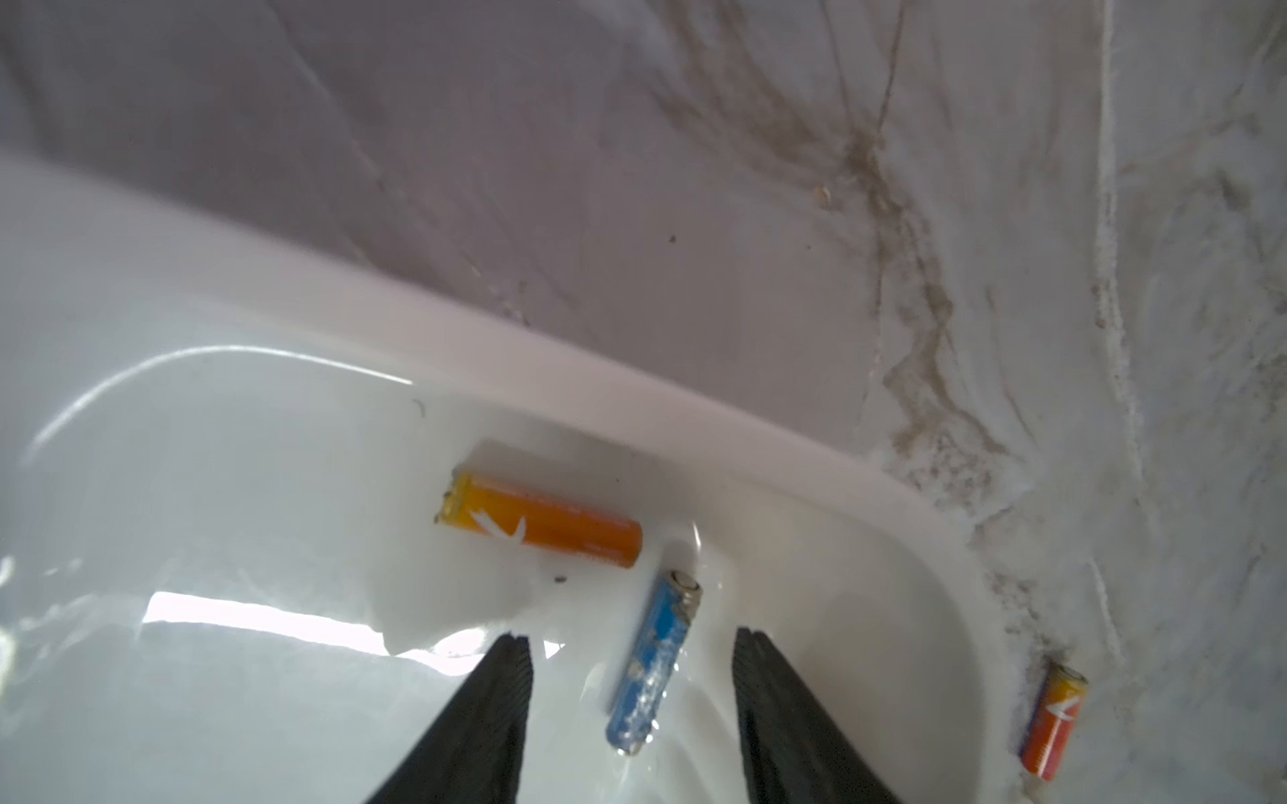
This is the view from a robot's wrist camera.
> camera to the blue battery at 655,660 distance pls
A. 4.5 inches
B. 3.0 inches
A. 4.5 inches
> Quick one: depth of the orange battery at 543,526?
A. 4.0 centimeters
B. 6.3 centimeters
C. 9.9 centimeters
C. 9.9 centimeters
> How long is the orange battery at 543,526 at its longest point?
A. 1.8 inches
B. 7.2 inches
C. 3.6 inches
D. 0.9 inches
A. 1.8 inches
